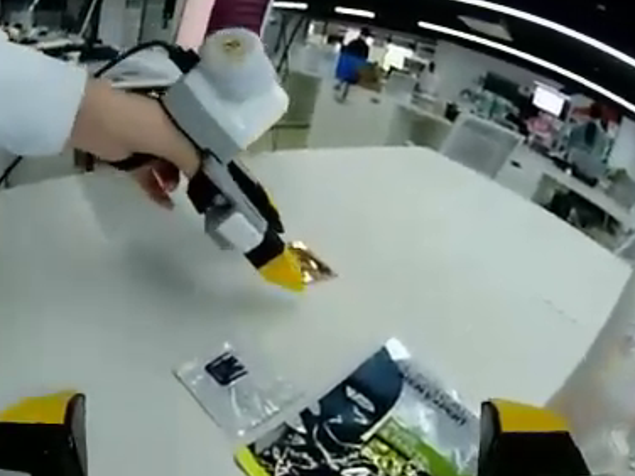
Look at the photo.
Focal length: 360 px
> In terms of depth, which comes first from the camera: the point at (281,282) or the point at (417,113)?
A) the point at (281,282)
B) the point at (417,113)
A)
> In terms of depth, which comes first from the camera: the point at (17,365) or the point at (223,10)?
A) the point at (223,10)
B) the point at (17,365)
B)
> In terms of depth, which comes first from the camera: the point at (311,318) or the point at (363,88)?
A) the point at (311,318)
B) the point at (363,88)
A)
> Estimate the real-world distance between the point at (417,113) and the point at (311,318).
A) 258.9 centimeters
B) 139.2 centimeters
A)
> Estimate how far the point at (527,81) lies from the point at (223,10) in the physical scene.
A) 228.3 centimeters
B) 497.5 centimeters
B)
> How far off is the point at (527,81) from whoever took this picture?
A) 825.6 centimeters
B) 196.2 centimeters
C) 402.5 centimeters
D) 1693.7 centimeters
C)
